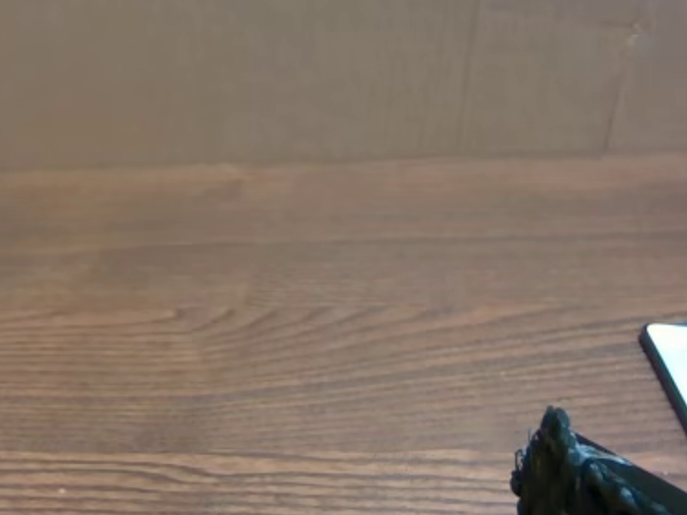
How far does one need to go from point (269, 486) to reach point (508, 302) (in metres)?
0.213

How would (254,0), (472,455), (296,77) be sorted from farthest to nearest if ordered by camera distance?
1. (296,77)
2. (254,0)
3. (472,455)

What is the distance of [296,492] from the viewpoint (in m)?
0.283

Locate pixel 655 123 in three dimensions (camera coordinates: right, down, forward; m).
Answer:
(0.304, -0.134, 0.636)

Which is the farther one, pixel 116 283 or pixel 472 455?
pixel 116 283

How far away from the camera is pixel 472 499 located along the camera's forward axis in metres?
0.287

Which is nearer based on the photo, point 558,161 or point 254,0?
point 254,0

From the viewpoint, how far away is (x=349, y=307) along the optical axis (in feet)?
1.331

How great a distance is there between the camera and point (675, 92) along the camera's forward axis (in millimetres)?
621

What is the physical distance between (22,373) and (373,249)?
0.266 m

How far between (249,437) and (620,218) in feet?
1.215

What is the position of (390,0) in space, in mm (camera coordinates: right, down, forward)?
(41, -236, 552)

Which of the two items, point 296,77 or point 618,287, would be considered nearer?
point 618,287

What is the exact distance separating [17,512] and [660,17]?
643mm

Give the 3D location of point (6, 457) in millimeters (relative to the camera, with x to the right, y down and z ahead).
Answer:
(-174, 104, 286)

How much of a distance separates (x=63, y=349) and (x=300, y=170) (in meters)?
0.311

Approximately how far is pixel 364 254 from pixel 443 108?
0.222 m

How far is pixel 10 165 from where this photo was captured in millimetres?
595

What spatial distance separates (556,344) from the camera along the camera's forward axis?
0.383 metres

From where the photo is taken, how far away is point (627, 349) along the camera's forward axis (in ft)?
1.252

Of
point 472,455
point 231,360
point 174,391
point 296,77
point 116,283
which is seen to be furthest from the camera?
point 296,77

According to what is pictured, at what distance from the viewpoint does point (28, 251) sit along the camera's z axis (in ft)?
1.497

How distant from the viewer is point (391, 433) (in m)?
0.317
